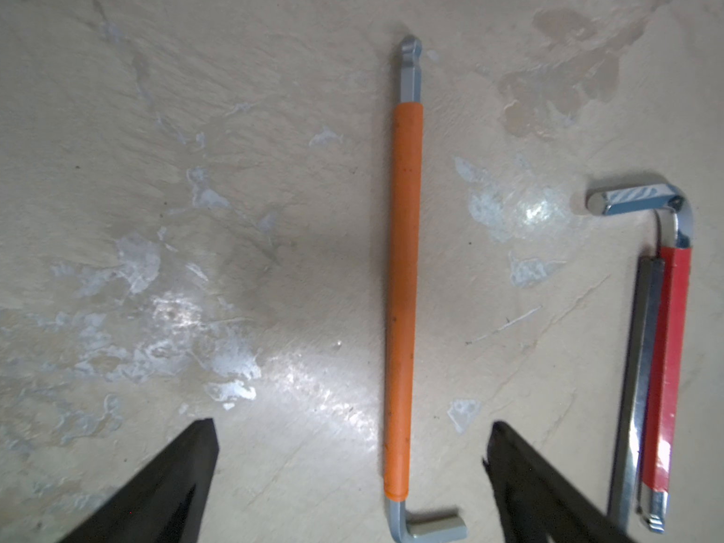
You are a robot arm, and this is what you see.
How far off is the orange-sleeved hex key at <403, 306> from whoever took this picture? -> 128 mm
How far off is the spot at <131, 213> from whoever took this picture? -> 110 mm
How far off is the spot at <231, 252> from whoever took this picture? -> 119 mm
How far off is the spot at <689, 243> from whoever took this picture? -> 152 mm
How far off is the spot at <500, 462> from whoever took this picture? -> 90 mm
How far off is the spot at <573, 500> from whoever took this picture? -> 67 mm
Which of the spot at <230, 112> and the spot at <322, 477> is at the greater distance from the camera? -> the spot at <322, 477>
Compute the norm of the vector from the spot at <131, 213> to the spot at <322, 477>. -> 131 mm
